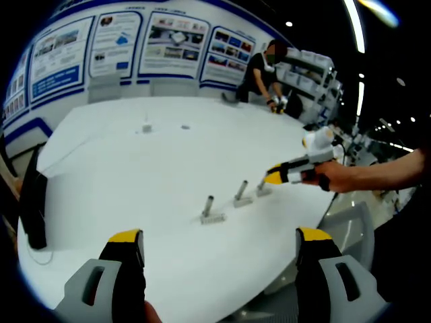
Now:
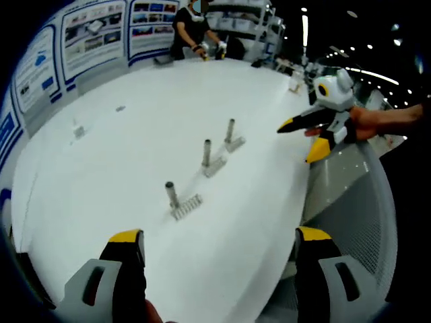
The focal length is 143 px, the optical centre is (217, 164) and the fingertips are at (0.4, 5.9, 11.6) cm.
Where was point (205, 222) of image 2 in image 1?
[221, 234]
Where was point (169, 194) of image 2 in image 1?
[206, 204]
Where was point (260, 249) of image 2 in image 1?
[258, 267]
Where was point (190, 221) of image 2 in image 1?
[212, 229]
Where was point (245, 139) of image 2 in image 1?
[272, 191]
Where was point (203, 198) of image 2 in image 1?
[227, 218]
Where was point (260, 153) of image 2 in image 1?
[280, 205]
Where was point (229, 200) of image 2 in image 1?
[244, 228]
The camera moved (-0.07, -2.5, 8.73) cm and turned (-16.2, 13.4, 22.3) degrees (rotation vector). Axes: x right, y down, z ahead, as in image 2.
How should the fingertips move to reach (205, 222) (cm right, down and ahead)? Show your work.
In image 1: (221, 234)
Lens distortion: too large to triangulate
Estimated depth: about 20.2 cm
Right of the camera: about -1.8 cm
Down from the camera: about 8.7 cm
From the fingertips = (right, down, depth) - fingertips = (-1.8, 8.7, 20.2) - (0.4, 5.9, 11.6) = (-2.2, 2.8, 8.6) cm
Between the fingers? no
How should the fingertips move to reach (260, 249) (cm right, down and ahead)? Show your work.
In image 1: (258, 267)
Lens distortion: too large to triangulate
Estimated depth: about 18.1 cm
Right of the camera: about 6.5 cm
Down from the camera: about 12.7 cm
From the fingertips = (right, down, depth) - fingertips = (6.5, 12.7, 18.1) - (0.4, 5.9, 11.6) = (6.1, 6.8, 6.5) cm
Between the fingers? no
